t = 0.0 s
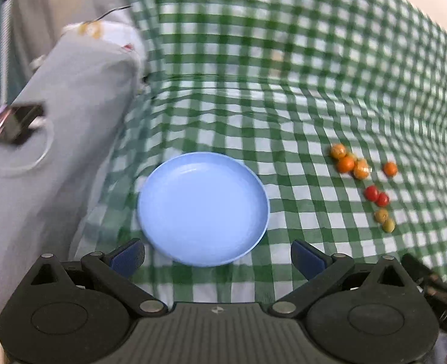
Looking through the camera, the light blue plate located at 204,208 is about 34.3 cm away.
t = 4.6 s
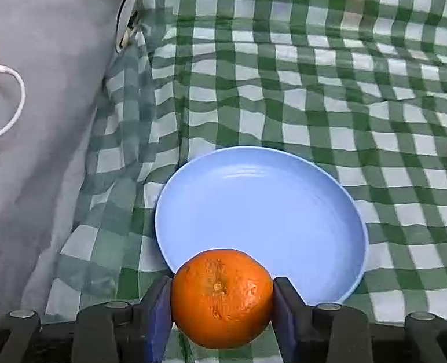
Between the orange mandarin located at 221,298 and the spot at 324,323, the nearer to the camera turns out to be the spot at 324,323.
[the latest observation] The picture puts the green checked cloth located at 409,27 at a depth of 65.9 cm.
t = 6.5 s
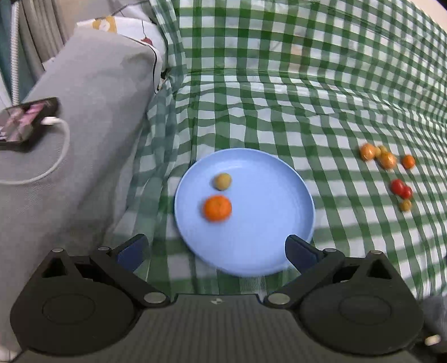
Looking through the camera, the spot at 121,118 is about 27.7 cm away.
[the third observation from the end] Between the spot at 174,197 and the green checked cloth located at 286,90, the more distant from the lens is the green checked cloth located at 286,90.
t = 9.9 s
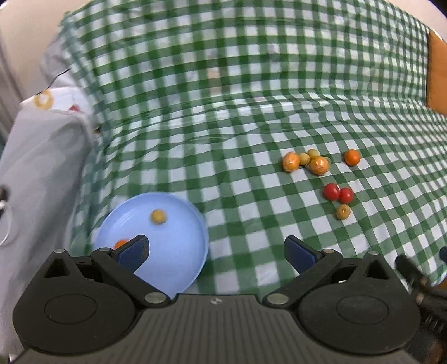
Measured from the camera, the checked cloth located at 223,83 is 53.5 cm away.
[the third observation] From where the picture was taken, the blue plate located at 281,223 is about 28.5 cm away.
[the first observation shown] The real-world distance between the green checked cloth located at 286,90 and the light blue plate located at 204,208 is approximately 41.4 cm.
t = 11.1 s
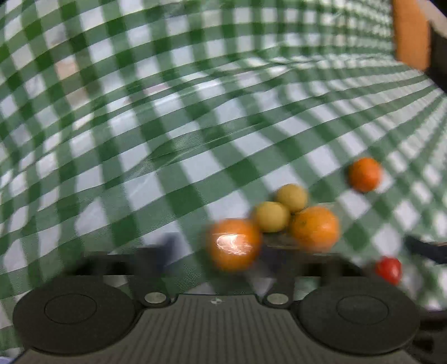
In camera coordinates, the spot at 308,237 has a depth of 13.7 cm.
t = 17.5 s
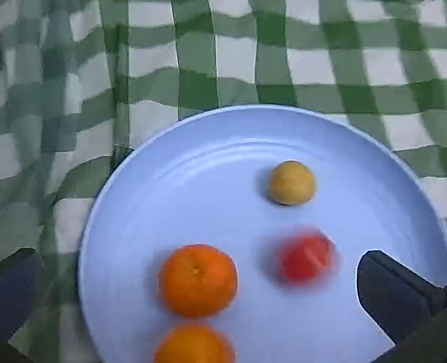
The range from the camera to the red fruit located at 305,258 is 25.3 cm.
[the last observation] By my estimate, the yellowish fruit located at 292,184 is 27.3 cm from the camera.
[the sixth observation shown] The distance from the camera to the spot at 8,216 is 23.7 cm.
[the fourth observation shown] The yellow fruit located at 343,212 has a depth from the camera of 31.1 cm.
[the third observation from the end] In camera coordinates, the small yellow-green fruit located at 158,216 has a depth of 33.5 cm.
